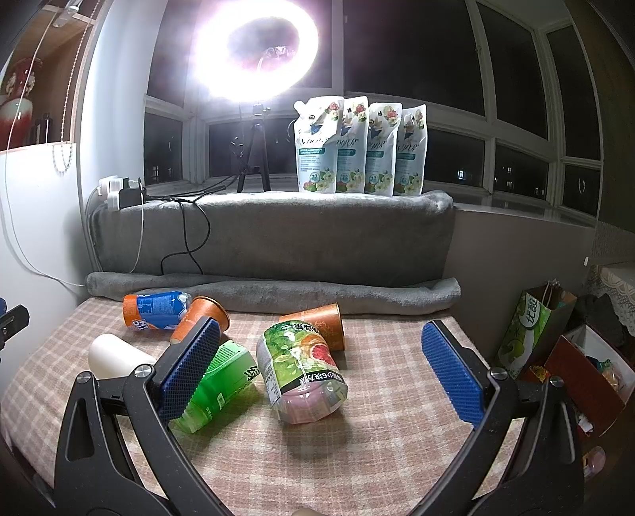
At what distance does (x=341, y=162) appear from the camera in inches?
20.16

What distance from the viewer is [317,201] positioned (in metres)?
0.419

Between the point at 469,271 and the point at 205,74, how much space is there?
724 mm

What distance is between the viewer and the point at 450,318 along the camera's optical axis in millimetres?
389

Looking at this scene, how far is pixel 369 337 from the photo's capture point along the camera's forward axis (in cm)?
36.6

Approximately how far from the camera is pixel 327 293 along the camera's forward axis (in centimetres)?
41.6

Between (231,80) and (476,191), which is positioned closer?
(231,80)

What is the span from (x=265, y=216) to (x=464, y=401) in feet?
1.324

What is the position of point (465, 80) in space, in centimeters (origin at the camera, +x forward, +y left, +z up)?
(95.8, -84.6, 98.3)

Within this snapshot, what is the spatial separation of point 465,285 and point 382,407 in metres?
0.358

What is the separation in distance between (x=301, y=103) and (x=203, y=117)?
839 mm

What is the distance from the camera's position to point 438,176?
117.3cm

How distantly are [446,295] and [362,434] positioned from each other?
0.951 ft

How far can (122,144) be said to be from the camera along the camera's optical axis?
1.756ft

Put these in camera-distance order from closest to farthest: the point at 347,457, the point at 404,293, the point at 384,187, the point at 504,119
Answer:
the point at 347,457 → the point at 404,293 → the point at 384,187 → the point at 504,119

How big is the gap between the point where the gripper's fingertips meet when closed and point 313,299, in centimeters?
29.4

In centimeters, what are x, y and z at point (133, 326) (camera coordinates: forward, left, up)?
(30.9, 31.2, -12.7)

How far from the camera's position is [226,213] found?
41.9 cm

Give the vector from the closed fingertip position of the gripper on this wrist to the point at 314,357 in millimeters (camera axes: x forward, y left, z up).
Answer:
(98, 5, -69)

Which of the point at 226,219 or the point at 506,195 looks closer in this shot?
the point at 226,219

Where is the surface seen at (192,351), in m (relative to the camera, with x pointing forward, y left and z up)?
(0.083, 0.051, -0.040)

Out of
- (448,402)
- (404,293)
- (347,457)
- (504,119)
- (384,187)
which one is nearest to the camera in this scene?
(347,457)

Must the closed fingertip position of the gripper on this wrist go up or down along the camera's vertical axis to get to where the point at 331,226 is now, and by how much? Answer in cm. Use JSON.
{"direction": "up", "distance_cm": 8.0}

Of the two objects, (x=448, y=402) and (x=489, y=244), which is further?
(x=489, y=244)

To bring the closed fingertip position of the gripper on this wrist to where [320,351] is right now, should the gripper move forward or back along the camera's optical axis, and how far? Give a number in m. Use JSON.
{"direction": "forward", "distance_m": 0.108}

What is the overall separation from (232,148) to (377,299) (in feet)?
3.641

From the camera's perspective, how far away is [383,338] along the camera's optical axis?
1.191 ft
